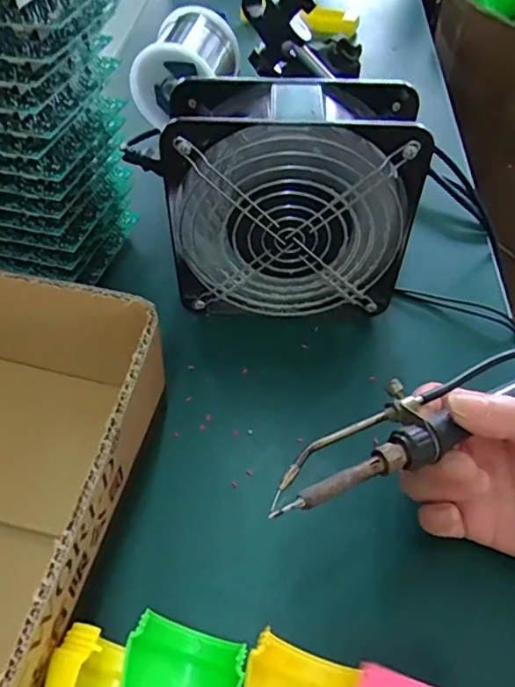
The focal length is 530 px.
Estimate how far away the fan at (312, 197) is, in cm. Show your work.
Opposite edges: (161, 170), (429, 170)
Physical size ≈ 17.4 cm
Apparent size = 429 - 161 = 268 px
Distance from the camera = focal length · physical size / apparent size = 530 · 17.4 / 268 = 34.4 cm
